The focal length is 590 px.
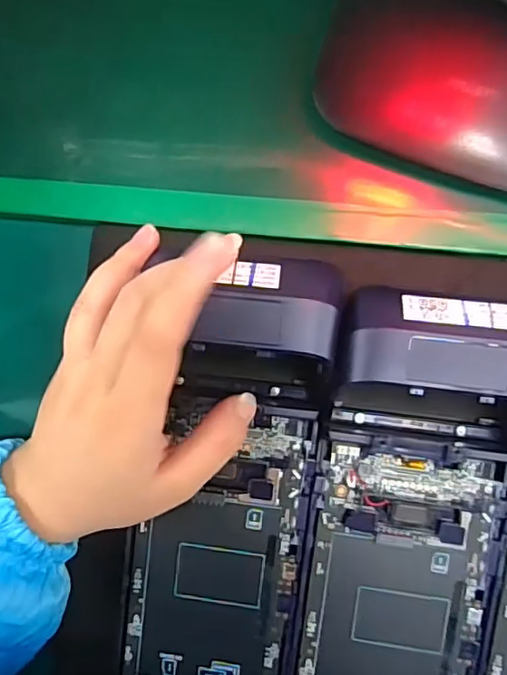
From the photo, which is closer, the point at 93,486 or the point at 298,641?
the point at 93,486

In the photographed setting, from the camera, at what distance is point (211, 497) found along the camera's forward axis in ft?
0.839

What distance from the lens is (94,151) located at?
271 millimetres

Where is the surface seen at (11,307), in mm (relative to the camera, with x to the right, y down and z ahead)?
(-128, -14, 297)

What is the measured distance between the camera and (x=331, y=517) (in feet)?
0.854

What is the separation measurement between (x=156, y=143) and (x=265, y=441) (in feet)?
0.470

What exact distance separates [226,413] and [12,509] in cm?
9.8

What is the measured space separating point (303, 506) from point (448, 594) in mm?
73

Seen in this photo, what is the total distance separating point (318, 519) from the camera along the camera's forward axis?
0.261 meters

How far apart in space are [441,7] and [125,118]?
13.7 centimetres

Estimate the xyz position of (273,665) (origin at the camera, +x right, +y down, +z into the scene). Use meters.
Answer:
(0.008, 0.153, 0.261)

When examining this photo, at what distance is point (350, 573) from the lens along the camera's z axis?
26.0 cm

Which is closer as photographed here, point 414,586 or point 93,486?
point 93,486

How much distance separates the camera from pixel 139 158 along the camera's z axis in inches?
10.69

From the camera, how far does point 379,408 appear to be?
0.898 ft

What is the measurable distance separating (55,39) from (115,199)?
79mm

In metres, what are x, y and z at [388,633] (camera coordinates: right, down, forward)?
(0.059, 0.135, 0.261)

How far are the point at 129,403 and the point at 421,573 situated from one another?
15.3 centimetres

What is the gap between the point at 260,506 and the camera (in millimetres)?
261

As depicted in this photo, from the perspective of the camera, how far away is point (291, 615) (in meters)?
0.261
